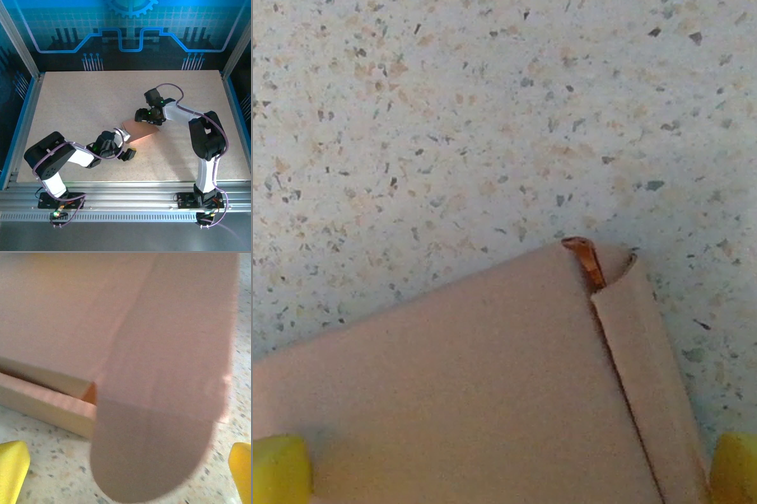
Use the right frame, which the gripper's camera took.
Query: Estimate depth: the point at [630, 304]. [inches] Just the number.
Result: 3
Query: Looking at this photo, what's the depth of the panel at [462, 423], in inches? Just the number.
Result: 4
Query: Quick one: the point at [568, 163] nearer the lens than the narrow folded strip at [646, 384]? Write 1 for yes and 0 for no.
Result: 0
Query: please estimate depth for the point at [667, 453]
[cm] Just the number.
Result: 8
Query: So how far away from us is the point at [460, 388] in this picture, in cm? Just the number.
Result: 9
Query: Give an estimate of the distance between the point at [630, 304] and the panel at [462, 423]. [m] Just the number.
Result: 0.04
